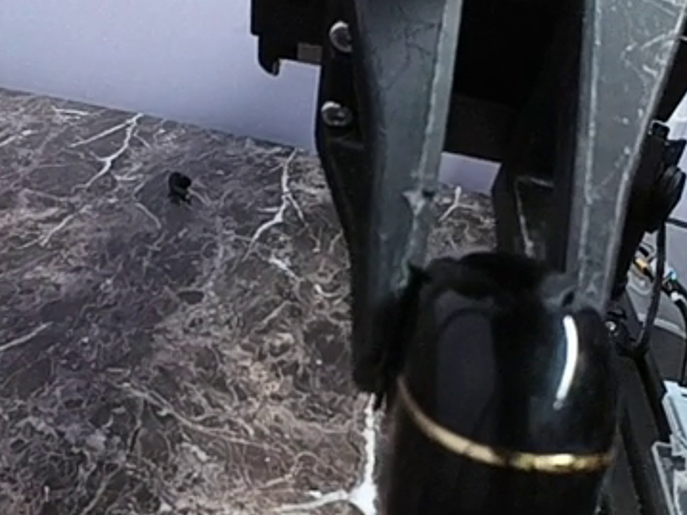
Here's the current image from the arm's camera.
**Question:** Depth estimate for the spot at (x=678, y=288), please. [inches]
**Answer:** 20.7 in

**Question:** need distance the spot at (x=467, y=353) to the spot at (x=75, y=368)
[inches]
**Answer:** 12.6 in

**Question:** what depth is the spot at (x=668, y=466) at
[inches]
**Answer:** 13.5 in

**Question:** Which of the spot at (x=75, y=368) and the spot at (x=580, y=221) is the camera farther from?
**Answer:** the spot at (x=75, y=368)

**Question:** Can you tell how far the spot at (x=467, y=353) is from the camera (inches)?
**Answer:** 2.4 in

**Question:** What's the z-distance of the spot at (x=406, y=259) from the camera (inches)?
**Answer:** 3.4 in

